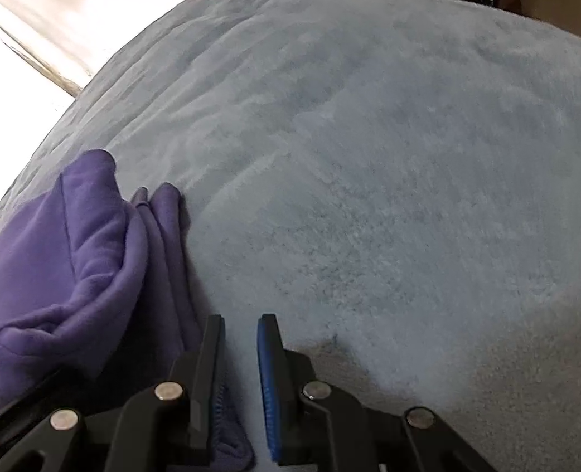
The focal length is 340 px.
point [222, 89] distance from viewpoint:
35 cm
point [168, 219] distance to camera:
25 cm
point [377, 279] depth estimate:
15 cm
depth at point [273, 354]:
11 cm
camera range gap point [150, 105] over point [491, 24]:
26 cm
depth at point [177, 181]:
30 cm
